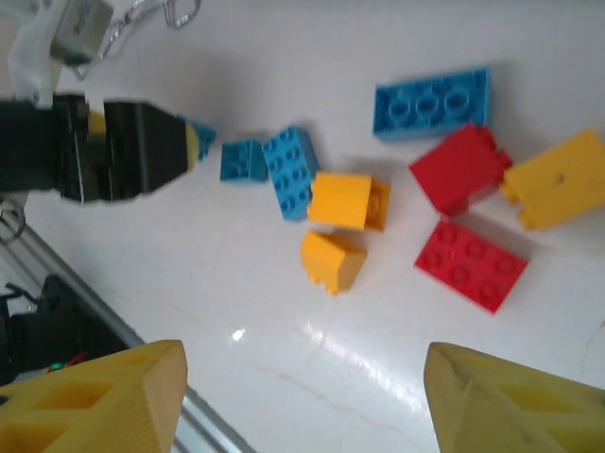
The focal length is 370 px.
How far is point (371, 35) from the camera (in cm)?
25.9
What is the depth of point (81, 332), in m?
0.410
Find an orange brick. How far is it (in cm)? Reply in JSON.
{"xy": [333, 260], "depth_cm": 22.5}
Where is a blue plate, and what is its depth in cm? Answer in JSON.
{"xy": [432, 103], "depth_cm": 21.4}
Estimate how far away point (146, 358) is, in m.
0.079
